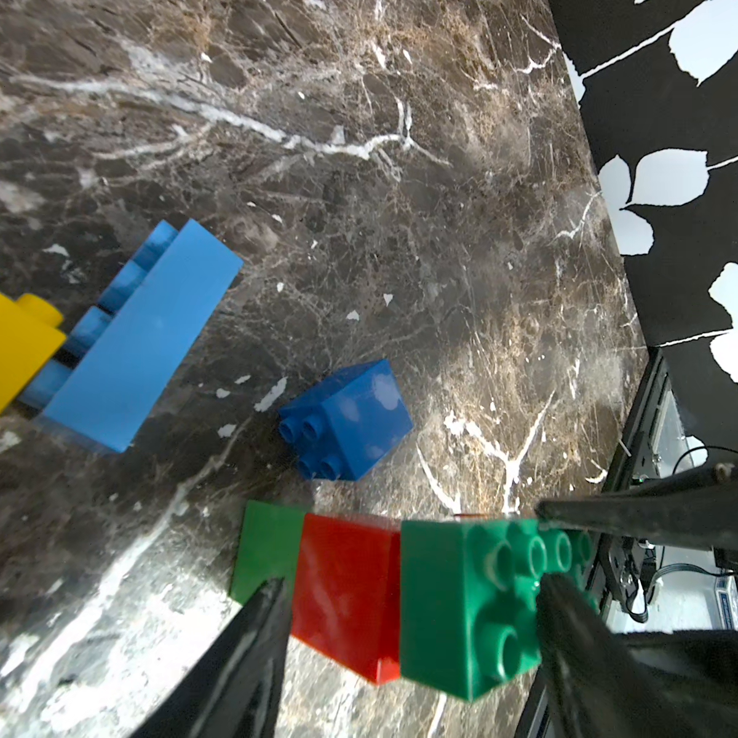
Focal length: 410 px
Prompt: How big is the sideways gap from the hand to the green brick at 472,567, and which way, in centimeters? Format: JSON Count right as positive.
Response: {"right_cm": 1.4}

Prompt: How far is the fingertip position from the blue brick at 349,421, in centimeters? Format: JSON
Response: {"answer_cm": 7.1}

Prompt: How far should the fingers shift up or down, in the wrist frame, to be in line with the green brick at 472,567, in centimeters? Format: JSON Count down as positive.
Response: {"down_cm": -0.9}

